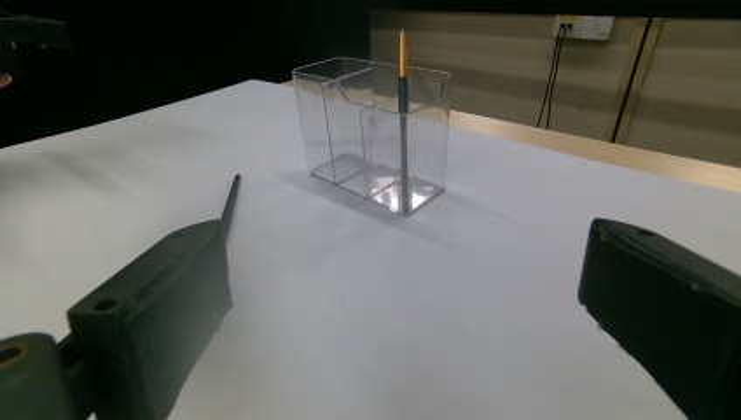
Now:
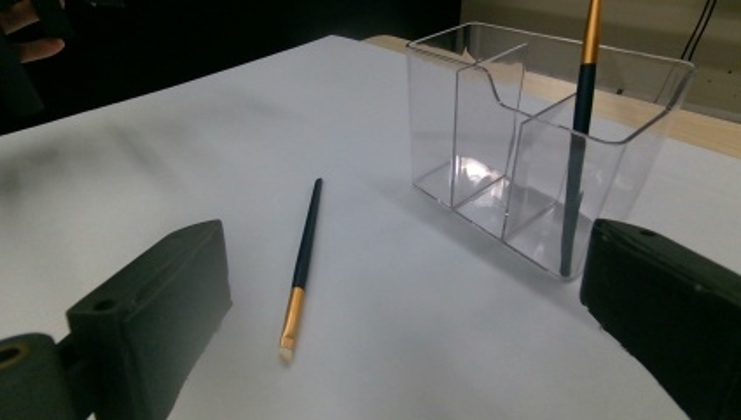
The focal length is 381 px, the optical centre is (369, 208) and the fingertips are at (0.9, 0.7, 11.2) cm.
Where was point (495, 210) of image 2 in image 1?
[364, 181]
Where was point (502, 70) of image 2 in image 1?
[357, 94]
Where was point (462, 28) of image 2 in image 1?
[331, 62]
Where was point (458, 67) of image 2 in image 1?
[323, 83]
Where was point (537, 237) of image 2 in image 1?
[389, 193]
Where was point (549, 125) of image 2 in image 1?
[381, 111]
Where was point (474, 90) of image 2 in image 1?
[334, 96]
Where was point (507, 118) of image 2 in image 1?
[356, 112]
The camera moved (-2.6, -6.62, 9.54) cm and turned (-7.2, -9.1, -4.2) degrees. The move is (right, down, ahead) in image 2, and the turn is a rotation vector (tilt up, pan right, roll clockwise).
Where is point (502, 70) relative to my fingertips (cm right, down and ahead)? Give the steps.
Same point in image 1: (357, 94)
Lens distortion: small
Corrected for the turn = (357, 94) rotated by (7.2, 9.1, 4.2) degrees = (429, 40)
Disparity in x = 429 - 502 = -73 px
Pixels from centre = 429 - 369 = 60 px
Depth = (focal length × move right - pixels from centre × move ahead) / disparity = (381 × (-2.6) - 60 × 9.54) / (-73) = (-990.6 - 572.4) / (-73) = -1563 / (-73) = 21.4 cm
Right of the camera = (x - centre x) × depth / focal length = (502 - 369) × 21.4 / 381 = 7.5 cm
Down from the camera = (y - centre y) × depth / focal length = (70 - 208) × 21.4 / 381 = -7.8 cm
Offset = (right, down, depth) - fingertips = (7.5, -7.8, 21.4) - (0.9, 0.7, 11.2) = (6.6, -8.5, 10.2) cm
Between the fingers? no
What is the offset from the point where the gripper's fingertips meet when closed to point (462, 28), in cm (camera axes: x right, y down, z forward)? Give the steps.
Same point in image 1: (331, 62)
Lens distortion: small
Corrected for the turn = (331, 62) rotated by (7.2, 9.1, 4.2) degrees = (404, 4)
Disparity in x = 404 - 462 = -58 px
Pixels from centre = 404 - 369 = 35 px
Depth = (focal length × move right - pixels from centre × move ahead) / disparity = (381 × (-2.6) - 35 × 9.54) / (-58) = (-990.6 - 333.9) / (-58) = -1324.5 / (-58) = 22.8 cm
Right of the camera = (x - centre x) × depth / focal length = (462 - 369) × 22.8 / 381 = 5.6 cm
Down from the camera = (y - centre y) × depth / focal length = (28 - 208) × 22.8 / 381 = -10.8 cm
Offset = (right, down, depth) - fingertips = (5.6, -10.8, 22.8) - (0.9, 0.7, 11.2) = (4.7, -11.5, 11.6) cm
Between the fingers? no
